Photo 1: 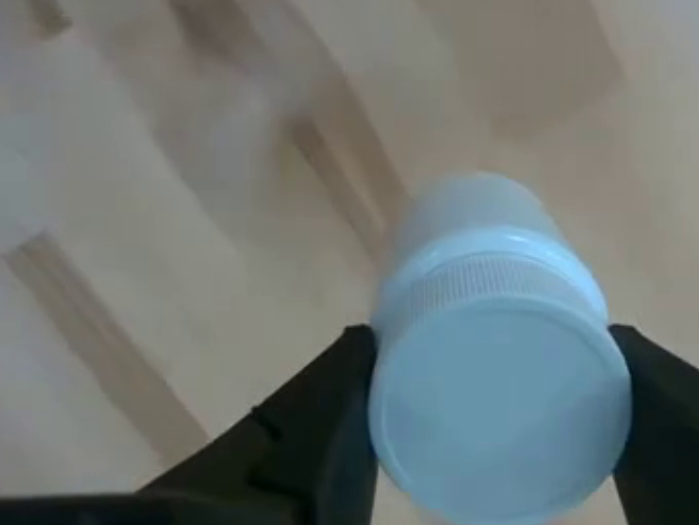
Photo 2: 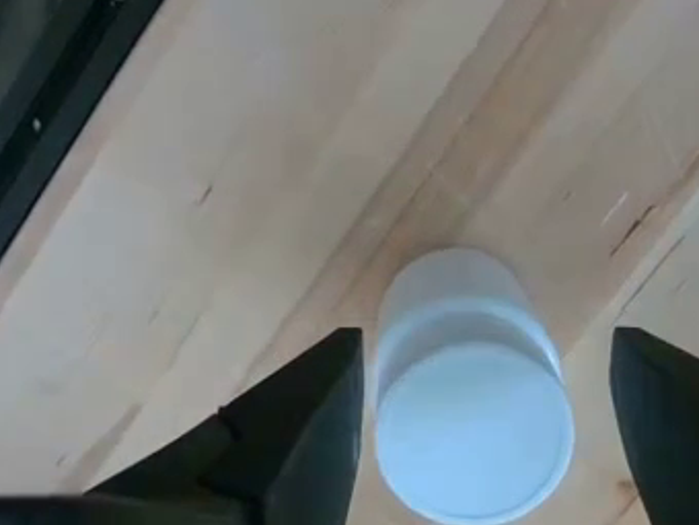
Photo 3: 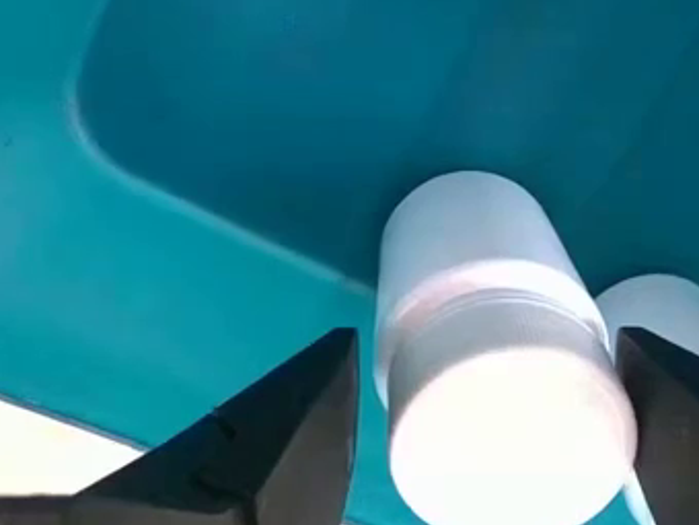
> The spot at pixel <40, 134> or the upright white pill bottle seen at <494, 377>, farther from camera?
The spot at pixel <40, 134>
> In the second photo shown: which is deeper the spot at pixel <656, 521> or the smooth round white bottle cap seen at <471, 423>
The smooth round white bottle cap seen at <471, 423>
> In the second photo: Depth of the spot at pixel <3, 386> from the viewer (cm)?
20.4 centimetres
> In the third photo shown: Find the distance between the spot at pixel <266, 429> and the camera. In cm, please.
7.3 centimetres
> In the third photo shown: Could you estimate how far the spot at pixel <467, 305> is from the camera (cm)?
9.4 centimetres
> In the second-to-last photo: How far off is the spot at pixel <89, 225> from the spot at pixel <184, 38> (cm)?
5.7 centimetres
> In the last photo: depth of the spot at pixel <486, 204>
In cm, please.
12.7 centimetres
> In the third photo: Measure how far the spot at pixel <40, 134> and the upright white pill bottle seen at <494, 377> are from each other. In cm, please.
10.9 centimetres
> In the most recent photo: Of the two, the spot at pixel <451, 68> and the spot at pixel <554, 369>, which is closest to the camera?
The spot at pixel <554, 369>
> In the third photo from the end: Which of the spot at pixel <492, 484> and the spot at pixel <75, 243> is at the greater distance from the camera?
The spot at pixel <75, 243>
